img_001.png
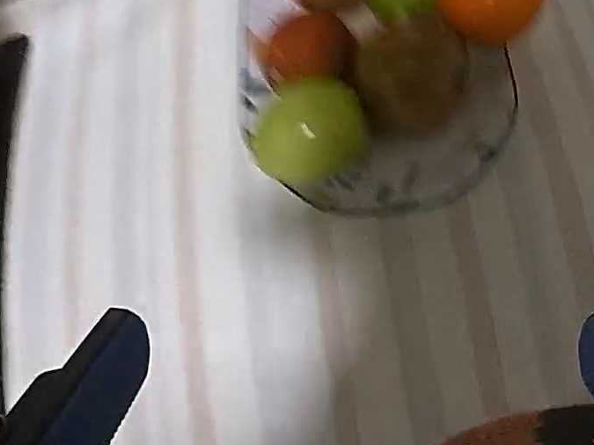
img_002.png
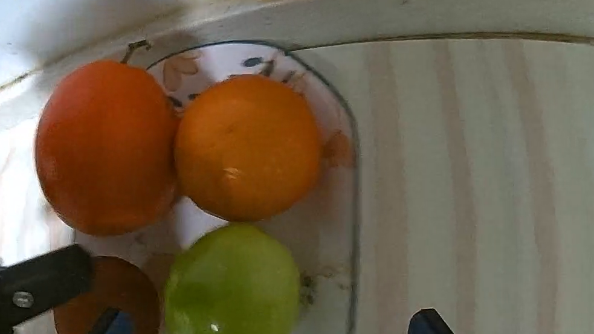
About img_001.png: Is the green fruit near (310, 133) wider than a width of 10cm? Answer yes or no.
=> No
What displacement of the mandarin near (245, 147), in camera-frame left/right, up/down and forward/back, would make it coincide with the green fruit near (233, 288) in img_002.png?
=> Left 0.4cm, then down 5.3cm, then back 0.9cm
